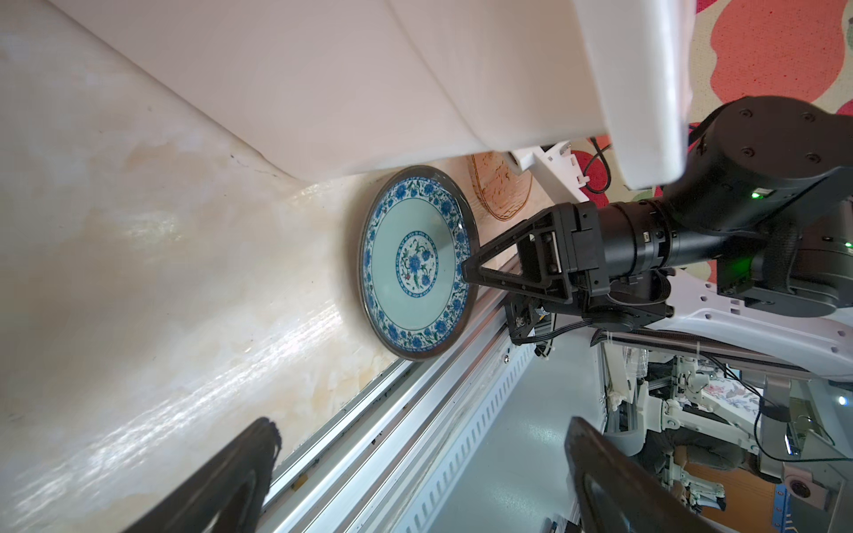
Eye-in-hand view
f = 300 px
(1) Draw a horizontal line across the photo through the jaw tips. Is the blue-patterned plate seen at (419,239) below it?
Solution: No.
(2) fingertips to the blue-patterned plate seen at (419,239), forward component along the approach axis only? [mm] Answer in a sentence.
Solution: To be level with the blue-patterned plate seen at (419,239), the gripper must still advance 181 millimetres.
